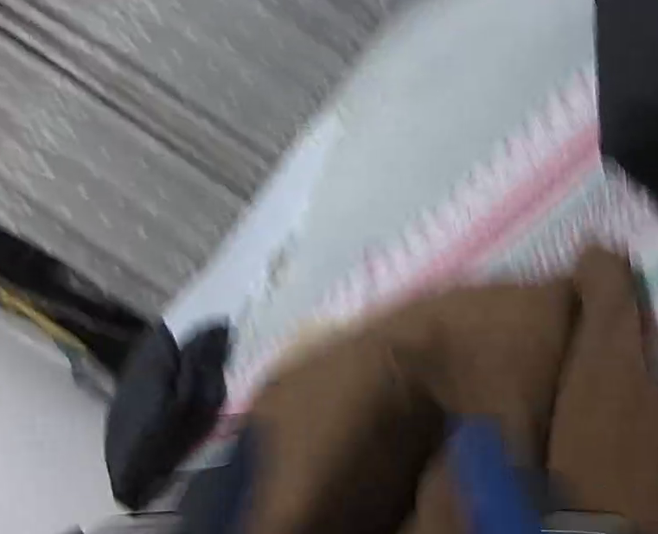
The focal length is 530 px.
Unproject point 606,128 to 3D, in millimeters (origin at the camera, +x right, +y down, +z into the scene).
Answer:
(178, -92, 305)

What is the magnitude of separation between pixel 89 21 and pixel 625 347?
2.715m

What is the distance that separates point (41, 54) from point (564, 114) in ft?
8.351

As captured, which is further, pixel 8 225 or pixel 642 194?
pixel 8 225

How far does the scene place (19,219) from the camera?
227.7cm

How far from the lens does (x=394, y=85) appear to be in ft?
3.689

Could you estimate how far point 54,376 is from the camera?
2.270m

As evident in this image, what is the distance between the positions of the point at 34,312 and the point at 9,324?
20.9 centimetres

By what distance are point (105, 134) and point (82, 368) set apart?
3.631 feet

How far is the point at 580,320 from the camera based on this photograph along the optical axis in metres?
0.290

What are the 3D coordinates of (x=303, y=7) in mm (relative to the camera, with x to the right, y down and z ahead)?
(-147, -1327, 2508)

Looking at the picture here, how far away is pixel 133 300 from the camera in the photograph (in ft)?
8.040

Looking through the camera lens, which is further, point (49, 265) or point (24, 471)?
point (49, 265)

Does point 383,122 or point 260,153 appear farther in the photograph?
point 260,153

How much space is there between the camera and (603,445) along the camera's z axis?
0.214m

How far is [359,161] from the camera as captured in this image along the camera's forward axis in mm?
989

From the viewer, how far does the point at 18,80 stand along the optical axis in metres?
2.191
